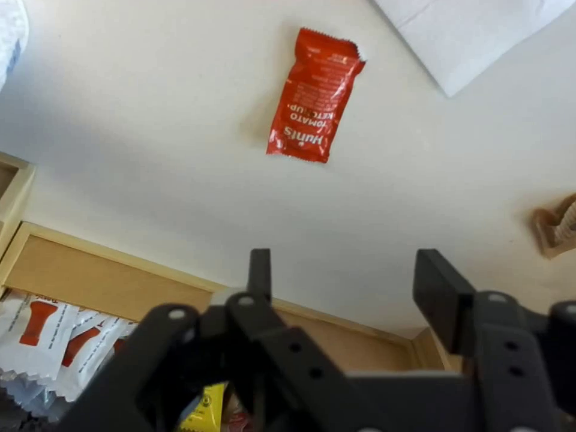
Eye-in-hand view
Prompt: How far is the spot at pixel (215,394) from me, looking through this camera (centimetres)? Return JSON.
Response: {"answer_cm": 28.1}

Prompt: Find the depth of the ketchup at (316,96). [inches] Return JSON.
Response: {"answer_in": 8.7}

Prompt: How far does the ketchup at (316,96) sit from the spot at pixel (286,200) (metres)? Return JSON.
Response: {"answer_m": 0.075}

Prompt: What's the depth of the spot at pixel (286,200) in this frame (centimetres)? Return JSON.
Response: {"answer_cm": 27.5}

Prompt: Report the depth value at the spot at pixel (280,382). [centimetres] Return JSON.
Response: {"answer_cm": 8.7}

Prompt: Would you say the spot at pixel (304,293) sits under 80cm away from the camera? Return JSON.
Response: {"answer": true}

